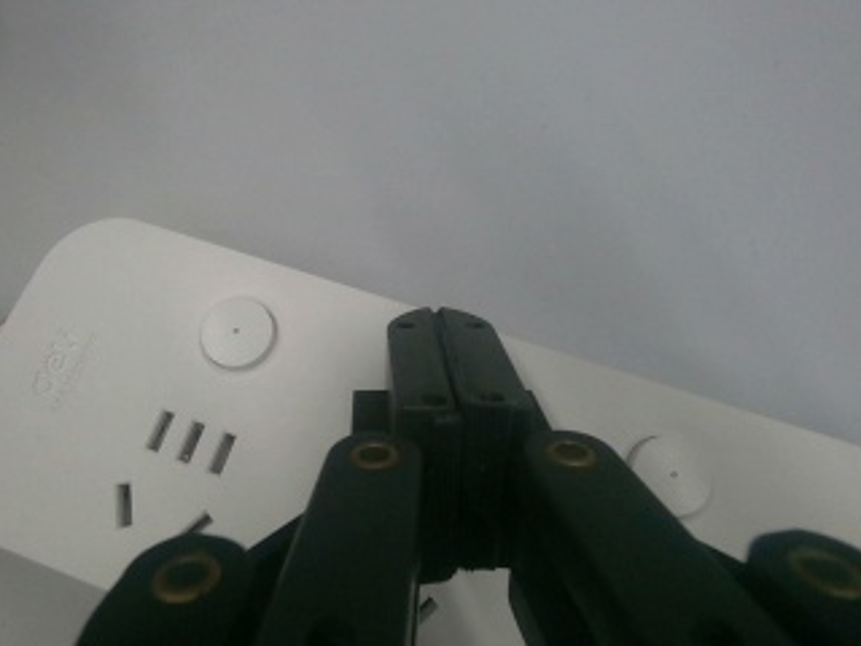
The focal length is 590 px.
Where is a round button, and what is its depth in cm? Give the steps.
Position in the image: (238, 332)
Edge pixels: (200, 333), (275, 333)
Apparent size = 275 - 200 = 75 px
Physical size ≈ 1.5 cm
Depth = focal length * physical size / apparent size = 590 * 1.5 / 75 = 11.8 cm
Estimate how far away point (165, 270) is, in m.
0.12
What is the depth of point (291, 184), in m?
0.16
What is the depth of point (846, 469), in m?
0.11
